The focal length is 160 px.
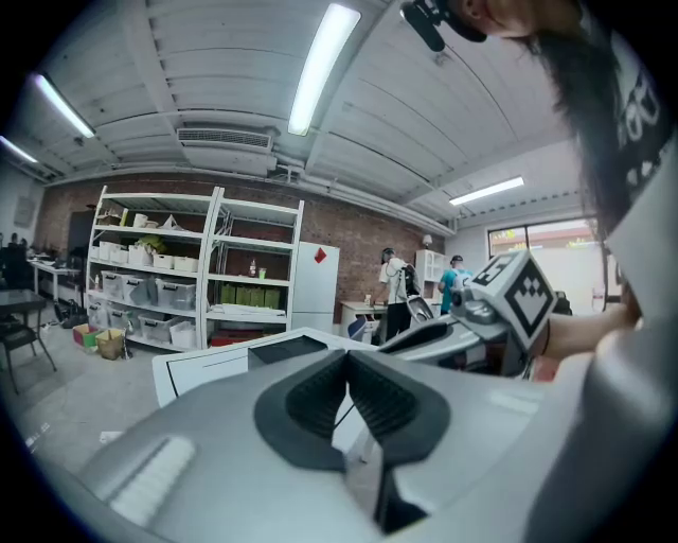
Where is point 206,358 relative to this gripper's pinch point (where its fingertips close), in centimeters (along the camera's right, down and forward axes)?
(-49.1, 25.8, 31.2)

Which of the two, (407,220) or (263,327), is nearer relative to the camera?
(263,327)

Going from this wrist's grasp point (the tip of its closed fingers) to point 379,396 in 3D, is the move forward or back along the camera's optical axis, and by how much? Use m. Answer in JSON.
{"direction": "back", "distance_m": 0.045}

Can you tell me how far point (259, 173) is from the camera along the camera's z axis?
6.766 ft

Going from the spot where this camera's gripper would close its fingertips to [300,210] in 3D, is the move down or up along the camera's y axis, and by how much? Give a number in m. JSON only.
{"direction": "up", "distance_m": 0.783}

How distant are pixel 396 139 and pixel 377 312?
2435 millimetres

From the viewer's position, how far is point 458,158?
169.6 cm

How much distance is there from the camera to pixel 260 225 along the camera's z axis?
7.291 feet

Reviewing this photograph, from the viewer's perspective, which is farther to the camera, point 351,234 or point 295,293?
point 351,234

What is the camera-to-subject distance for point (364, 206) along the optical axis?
2789mm

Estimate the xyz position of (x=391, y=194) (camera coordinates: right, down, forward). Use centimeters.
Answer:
(99.7, -156.9, 301.0)

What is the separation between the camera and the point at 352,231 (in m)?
2.853

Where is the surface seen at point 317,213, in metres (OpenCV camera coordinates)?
(-0.427, -0.976, 2.596)

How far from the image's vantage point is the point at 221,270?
1952mm

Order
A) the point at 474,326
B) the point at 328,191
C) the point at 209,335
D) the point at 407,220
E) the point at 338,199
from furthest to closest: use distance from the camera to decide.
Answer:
1. the point at 407,220
2. the point at 338,199
3. the point at 328,191
4. the point at 209,335
5. the point at 474,326

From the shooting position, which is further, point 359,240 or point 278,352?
point 359,240

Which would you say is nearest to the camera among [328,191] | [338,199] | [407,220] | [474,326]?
[474,326]

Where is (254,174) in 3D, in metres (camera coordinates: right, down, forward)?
(-1.356, -1.499, 2.071)

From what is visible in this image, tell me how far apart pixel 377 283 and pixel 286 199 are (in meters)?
2.230

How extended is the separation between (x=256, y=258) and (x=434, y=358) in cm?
247.7

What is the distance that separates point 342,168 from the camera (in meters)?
2.352

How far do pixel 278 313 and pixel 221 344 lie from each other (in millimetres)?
789

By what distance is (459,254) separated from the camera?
3.678m

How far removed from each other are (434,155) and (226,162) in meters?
2.952

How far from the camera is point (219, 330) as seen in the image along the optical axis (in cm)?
176.2

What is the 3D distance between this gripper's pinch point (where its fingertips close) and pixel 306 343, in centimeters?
54.8

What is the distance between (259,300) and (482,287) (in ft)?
6.969
